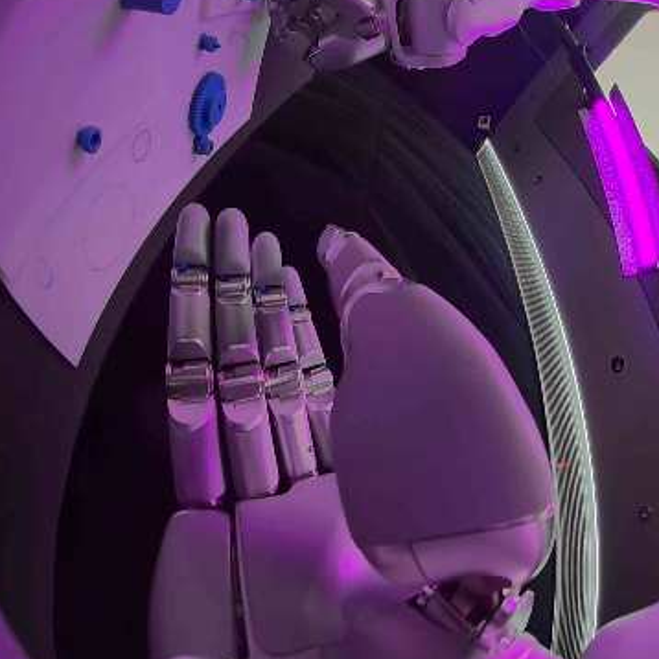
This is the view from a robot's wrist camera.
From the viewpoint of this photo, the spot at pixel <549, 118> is 141.0 centimetres away.
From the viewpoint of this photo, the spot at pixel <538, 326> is 144.0 centimetres away.
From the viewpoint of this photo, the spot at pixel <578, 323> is 109.8 centimetres away.
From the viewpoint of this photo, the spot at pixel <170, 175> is 22.6 centimetres away.
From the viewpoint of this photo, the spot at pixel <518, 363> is 123.7 centimetres away.
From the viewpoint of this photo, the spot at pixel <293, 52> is 40.1 centimetres away.
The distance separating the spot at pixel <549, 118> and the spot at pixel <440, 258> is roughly 206.1 centimetres.
